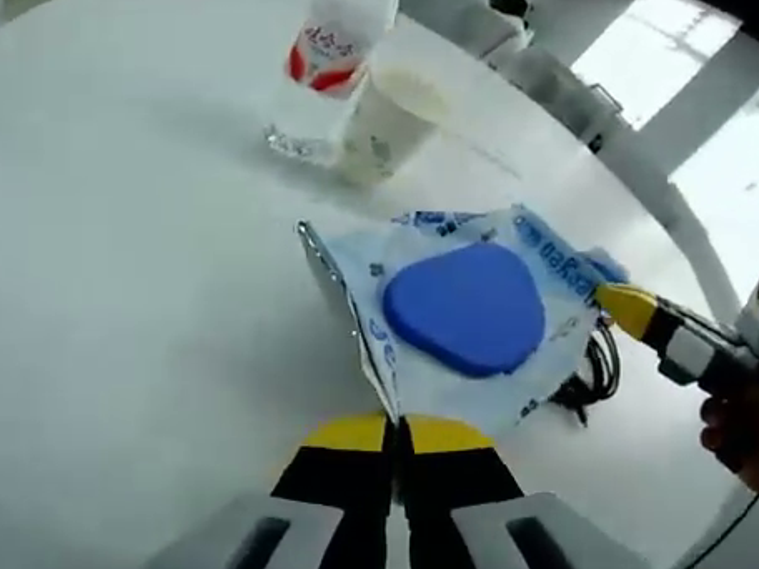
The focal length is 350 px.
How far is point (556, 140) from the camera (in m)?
0.753
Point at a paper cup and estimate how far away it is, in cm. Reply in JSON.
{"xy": [400, 108], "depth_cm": 22.6}
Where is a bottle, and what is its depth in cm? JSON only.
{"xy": [355, 9], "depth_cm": 18.0}
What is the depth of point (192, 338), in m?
0.147
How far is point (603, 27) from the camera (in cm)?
344.7
